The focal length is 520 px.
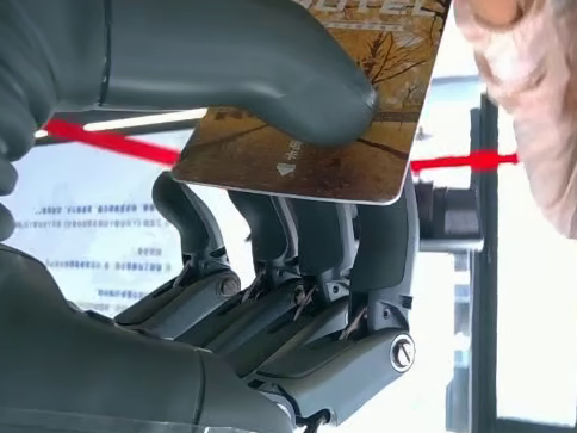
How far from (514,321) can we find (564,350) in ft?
1.142

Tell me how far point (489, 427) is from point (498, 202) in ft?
4.901

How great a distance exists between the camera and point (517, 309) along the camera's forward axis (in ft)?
10.311

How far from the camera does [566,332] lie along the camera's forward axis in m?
2.979

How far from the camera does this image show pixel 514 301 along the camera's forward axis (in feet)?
10.365

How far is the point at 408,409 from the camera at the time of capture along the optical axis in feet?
11.028

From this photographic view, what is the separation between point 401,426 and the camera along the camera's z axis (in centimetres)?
336.7

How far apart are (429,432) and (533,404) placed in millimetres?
703

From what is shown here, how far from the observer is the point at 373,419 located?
11.393ft

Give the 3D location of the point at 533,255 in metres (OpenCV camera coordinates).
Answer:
(1.591, 0.253, 3.137)

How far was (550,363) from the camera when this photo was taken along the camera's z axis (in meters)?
3.009

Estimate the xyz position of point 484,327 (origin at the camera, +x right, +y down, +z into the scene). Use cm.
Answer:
(128.5, 72.5, 318.7)

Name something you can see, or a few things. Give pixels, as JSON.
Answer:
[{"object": "room key", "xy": [397, 110]}]

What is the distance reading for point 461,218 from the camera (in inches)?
42.33
